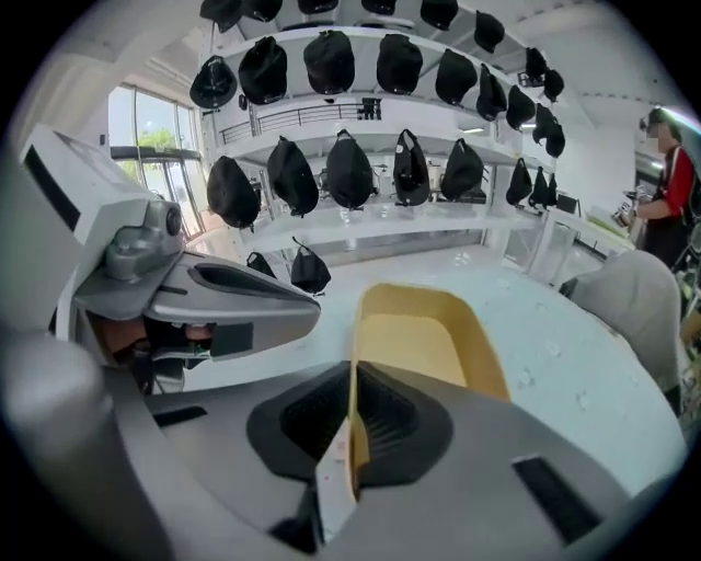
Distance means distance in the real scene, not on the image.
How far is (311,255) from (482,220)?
0.85m

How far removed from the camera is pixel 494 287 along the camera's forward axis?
2.890ft

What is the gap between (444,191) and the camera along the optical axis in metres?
0.59

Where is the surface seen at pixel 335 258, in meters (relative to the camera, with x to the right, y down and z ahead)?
(-0.127, -0.171, 1.198)

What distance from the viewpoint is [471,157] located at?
0.45m

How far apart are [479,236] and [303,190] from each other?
1757mm

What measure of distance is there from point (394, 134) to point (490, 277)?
42.87 inches

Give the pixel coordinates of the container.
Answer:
(427,341)

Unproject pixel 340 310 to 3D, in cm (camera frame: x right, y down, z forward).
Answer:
(-6.1, 13.9, 77.5)

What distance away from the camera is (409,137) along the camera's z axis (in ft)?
1.48

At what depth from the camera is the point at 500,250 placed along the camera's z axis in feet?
4.39

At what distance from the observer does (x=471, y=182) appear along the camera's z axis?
0.50 m

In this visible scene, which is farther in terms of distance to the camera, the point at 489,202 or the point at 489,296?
the point at 489,202

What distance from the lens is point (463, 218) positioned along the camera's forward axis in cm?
70.3

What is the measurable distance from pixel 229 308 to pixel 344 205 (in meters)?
0.56

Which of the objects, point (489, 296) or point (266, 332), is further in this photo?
point (489, 296)

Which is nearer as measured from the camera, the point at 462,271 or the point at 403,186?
the point at 403,186

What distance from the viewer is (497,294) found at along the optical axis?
0.82 metres
